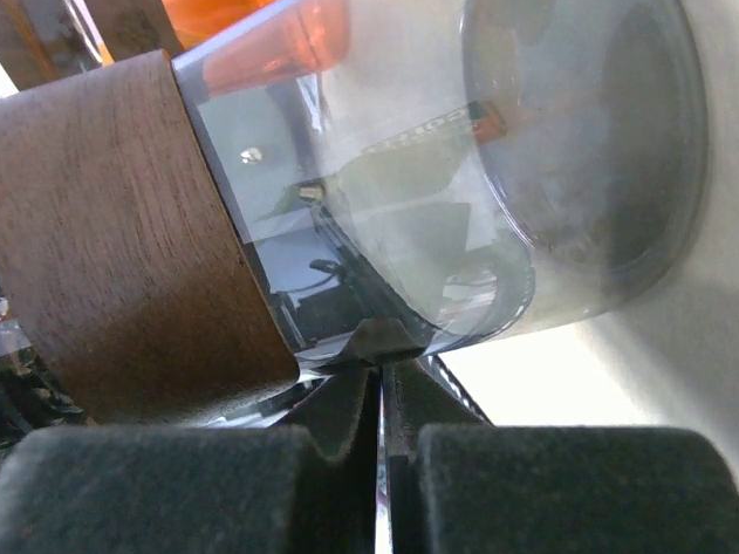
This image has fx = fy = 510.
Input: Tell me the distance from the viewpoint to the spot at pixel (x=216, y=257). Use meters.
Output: Maybe 0.094 meters.
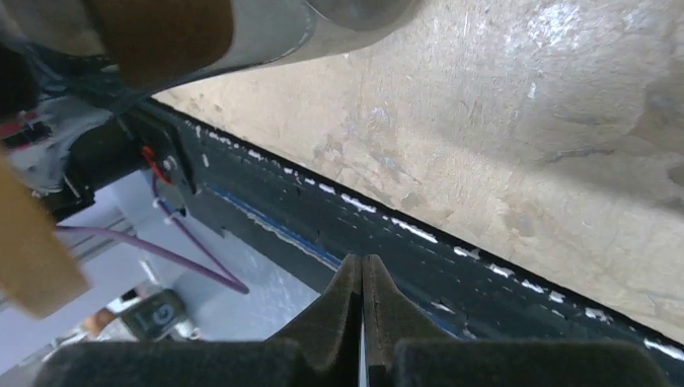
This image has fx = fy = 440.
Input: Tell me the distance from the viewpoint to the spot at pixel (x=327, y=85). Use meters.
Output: Maybe 0.216 meters.
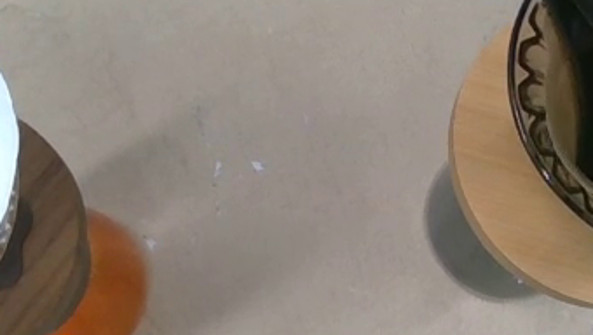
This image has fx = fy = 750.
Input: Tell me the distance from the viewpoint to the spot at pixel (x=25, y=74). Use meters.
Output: Maybe 0.436 meters.
